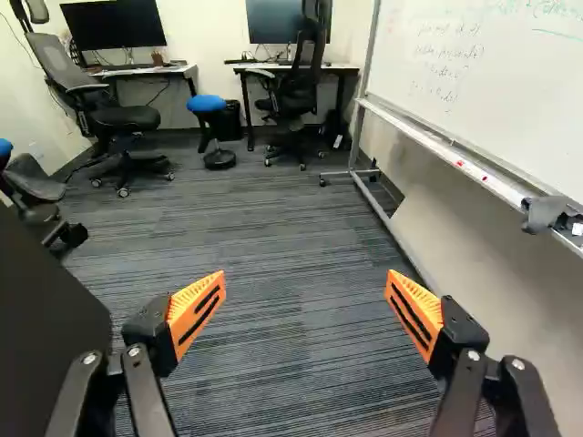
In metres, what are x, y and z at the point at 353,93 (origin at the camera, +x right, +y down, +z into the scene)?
(0.591, -1.457, 2.336)

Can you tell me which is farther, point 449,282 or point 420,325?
point 449,282

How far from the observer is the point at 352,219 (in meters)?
1.540

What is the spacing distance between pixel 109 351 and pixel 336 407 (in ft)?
3.017

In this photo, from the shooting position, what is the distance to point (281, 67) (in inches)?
80.09

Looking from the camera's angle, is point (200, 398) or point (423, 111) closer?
point (200, 398)

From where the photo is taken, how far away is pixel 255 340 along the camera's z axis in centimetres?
92.5

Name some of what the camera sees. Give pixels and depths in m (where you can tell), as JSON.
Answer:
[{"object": "blue stool", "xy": [208, 104], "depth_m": 1.726}, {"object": "dark door", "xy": [40, 332]}, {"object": "striped carpet floor", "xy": [272, 237], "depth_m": 1.401}]

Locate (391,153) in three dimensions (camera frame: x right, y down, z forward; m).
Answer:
(0.731, -0.592, 1.717)

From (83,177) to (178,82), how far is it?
140.3 cm

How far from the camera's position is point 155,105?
2508 mm

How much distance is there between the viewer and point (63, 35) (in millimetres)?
1888

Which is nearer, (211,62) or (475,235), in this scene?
(475,235)

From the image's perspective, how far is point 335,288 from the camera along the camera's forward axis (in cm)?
111.9

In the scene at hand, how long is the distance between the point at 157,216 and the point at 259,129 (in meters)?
1.834

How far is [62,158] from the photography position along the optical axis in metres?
1.922

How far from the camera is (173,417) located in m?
0.723

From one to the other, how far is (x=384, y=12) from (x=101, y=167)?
2.647 metres
